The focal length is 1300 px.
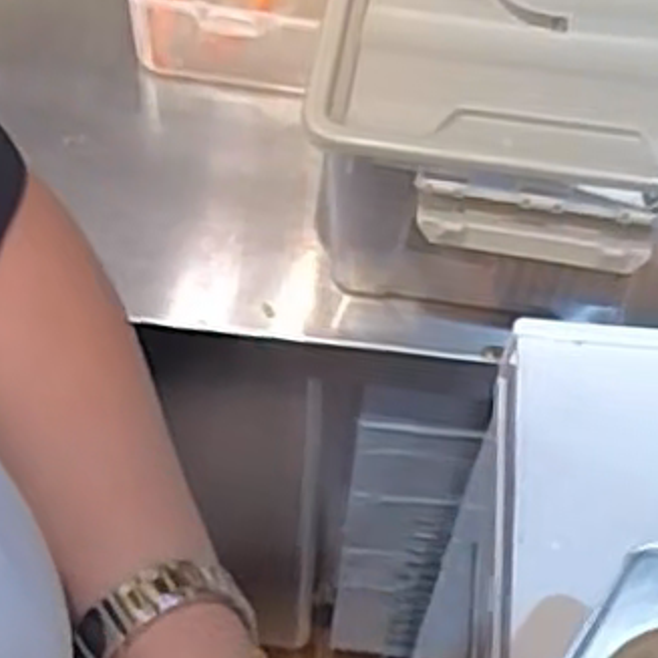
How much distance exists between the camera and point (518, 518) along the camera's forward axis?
2.019 ft

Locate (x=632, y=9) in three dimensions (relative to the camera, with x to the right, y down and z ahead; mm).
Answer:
(147, -155, 636)

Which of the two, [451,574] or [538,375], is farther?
[451,574]

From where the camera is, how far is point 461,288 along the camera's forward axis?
719 mm

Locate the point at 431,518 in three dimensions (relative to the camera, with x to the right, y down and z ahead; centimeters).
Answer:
(7.4, 13.7, 94.5)

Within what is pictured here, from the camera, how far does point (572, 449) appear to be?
62.0 cm

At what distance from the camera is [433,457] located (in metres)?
0.856

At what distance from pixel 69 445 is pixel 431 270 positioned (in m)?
0.376

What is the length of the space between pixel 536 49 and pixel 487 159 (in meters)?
0.074

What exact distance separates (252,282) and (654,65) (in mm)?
237

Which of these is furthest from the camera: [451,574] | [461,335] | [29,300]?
[451,574]

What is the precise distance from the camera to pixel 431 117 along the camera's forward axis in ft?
1.941

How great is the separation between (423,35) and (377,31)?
0.073ft

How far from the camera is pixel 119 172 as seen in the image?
760 mm

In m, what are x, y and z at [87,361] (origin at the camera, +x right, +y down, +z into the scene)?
(-0.074, 0.010, 0.394)

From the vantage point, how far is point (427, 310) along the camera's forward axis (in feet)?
2.340

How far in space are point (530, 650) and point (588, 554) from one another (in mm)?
55

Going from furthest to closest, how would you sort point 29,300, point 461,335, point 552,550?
point 461,335, point 552,550, point 29,300

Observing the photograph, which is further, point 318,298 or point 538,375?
point 318,298

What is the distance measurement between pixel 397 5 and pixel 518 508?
24.7cm

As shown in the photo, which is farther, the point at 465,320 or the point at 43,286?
the point at 465,320

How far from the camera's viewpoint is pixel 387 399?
777 millimetres

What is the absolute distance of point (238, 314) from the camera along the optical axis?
0.704 meters
